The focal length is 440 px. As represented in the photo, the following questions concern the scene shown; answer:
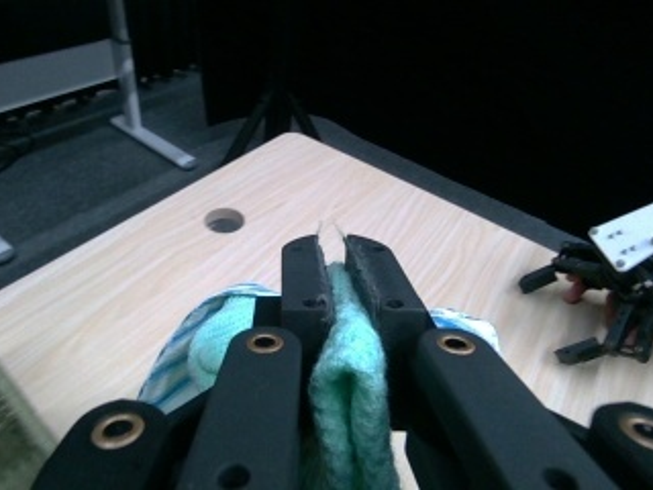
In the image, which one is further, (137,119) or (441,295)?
(137,119)

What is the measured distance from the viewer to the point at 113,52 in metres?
1.648

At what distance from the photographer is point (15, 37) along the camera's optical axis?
146.2cm

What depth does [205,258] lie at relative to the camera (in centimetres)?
49.4

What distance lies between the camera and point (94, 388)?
0.363 meters

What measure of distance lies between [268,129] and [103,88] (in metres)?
0.906

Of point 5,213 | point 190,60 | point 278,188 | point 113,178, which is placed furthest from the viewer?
point 190,60

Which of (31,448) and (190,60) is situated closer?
(31,448)

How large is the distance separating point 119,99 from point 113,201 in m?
0.801

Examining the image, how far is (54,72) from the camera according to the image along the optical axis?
1.518m

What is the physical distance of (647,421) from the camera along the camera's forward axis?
0.061 m

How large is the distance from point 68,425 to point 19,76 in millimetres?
1558

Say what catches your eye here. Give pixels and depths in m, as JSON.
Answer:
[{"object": "green cloth", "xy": [349, 399], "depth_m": 0.075}]

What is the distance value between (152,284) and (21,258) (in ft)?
3.708

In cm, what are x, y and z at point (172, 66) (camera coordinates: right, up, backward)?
(-83.7, 96.8, -233.8)

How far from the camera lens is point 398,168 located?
1668 mm

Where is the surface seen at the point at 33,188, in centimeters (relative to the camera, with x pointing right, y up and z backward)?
(-106.6, 20.5, -152.9)

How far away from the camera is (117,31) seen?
5.213 feet
